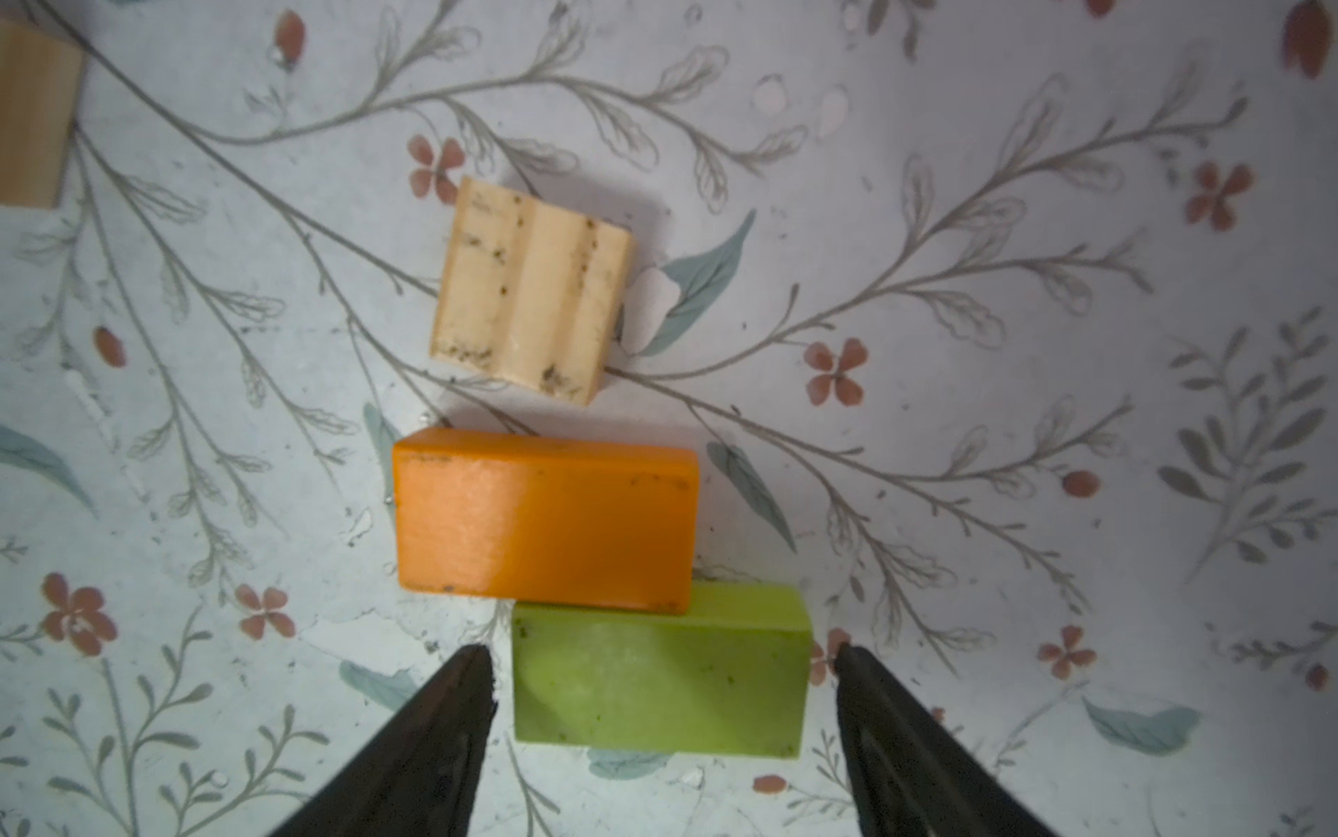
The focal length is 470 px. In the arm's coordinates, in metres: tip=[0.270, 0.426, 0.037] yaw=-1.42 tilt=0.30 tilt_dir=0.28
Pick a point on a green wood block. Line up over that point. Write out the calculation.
Green wood block: pixel (694, 681)
Where the gripper would land: (659, 674)
Gap right in the image ≈ 0.007 m
Gap up in the image ≈ 0.000 m
Image right, in the arm's axes = (cos(yaw), sin(yaw)) = (cos(-1.42), sin(-1.42)) = (0.150, -0.989)
Image up, in the arm's axes = (-sin(yaw), cos(yaw)) = (0.989, 0.150)
Move = gap right * image right + gap up * image up = 0.007 * (0.150, -0.989) + 0.000 * (0.989, 0.150) = (0.001, -0.007) m
New position = tip + move = (0.270, 0.426) + (0.001, -0.007) = (0.271, 0.419) m
Distance to move = sqrt(0.001^2 + (-0.007)^2) = 0.007 m
Already lined up (within 0.02 m)? 0.007 < 0.02, so yes
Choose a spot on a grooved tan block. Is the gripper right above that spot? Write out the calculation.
Grooved tan block: pixel (536, 263)
Where the gripper would land: (659, 674)
Gap right in the image ≈ -0.021 m
Gap up in the image ≈ 0.075 m
Image right, in the arm's axes = (cos(yaw), sin(yaw)) = (cos(-1.42), sin(-1.42)) = (0.150, -0.989)
Image up, in the arm's axes = (-sin(yaw), cos(yaw)) = (0.989, 0.150)
Move = gap right * image right + gap up * image up = -0.021 * (0.150, -0.989) + 0.075 * (0.989, 0.150) = (0.071, 0.032) m
New position = tip + move = (0.270, 0.426) + (0.071, 0.032) = (0.341, 0.458) m
Distance to move = sqrt(0.071^2 + 0.032^2) = 0.078 m
Lined up (within 0.02 m)? 0.078 >= 0.02, so no
